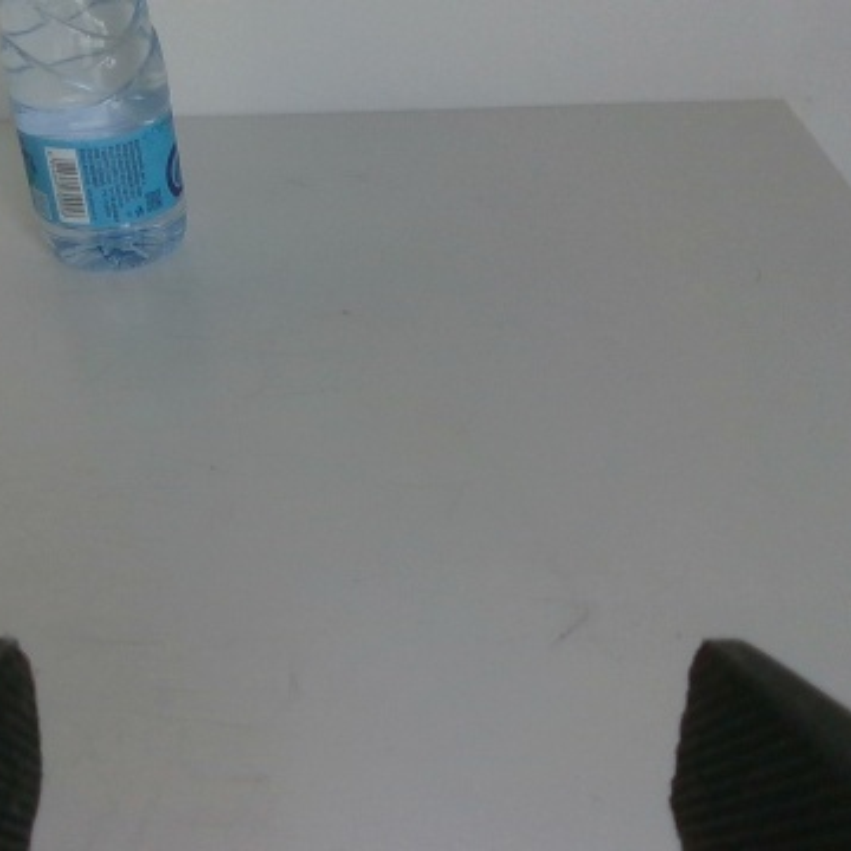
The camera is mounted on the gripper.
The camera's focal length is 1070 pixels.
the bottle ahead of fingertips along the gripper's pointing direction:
338 mm.
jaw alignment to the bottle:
Left 95 mm and up 61 mm.
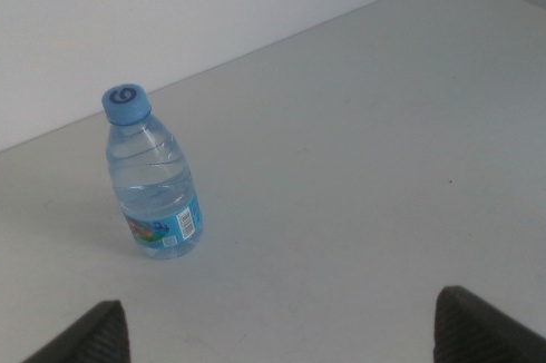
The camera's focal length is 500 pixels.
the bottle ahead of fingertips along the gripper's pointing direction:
279 mm.
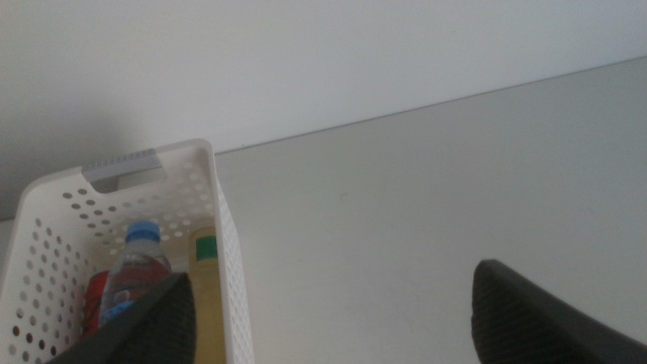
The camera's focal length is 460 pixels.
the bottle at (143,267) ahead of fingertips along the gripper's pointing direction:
277 mm.
